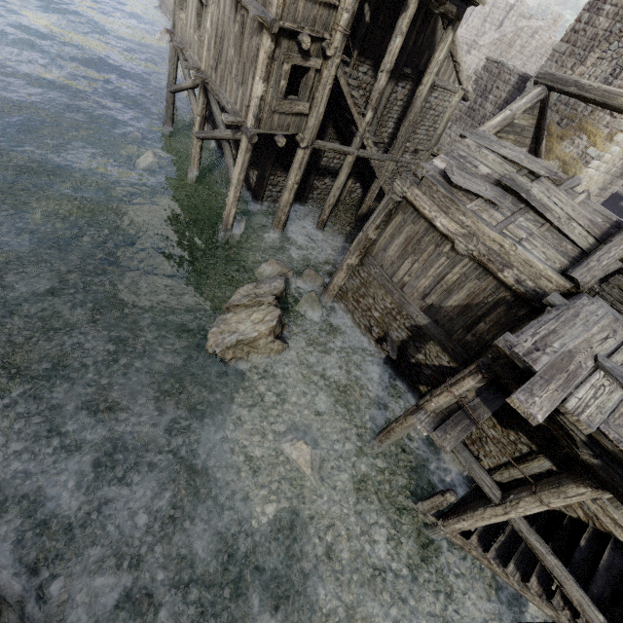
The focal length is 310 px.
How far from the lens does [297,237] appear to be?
48.0ft

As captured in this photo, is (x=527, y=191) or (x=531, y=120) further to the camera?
(x=531, y=120)

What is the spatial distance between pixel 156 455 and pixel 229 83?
39.0 ft

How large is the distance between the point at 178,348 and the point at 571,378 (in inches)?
362

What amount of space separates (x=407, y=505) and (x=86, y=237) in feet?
43.8

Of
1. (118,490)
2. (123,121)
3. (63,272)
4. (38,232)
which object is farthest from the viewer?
(123,121)

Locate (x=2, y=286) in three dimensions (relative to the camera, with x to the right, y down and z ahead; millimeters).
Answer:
(-8713, -700, 8781)

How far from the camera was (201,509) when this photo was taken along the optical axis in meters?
6.89

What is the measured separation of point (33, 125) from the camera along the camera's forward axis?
14438 millimetres

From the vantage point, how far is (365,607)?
21.5ft

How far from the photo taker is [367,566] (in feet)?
23.1

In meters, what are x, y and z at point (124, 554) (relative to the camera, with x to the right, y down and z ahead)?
(-3.62, 4.70, 6.02)

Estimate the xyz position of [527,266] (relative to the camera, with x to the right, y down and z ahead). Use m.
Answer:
(4.79, -1.01, 6.93)

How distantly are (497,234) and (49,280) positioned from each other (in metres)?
12.5

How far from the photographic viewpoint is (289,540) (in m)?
6.98

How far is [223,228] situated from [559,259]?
11061 millimetres

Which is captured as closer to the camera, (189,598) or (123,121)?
(189,598)

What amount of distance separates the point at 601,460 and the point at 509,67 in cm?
2465

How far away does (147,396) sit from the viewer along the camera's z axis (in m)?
8.12

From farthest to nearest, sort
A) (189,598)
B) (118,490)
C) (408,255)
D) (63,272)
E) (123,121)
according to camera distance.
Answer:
(123,121) > (63,272) > (408,255) > (118,490) > (189,598)

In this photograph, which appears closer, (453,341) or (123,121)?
(453,341)

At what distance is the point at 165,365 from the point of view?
8836mm

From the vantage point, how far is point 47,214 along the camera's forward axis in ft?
36.7
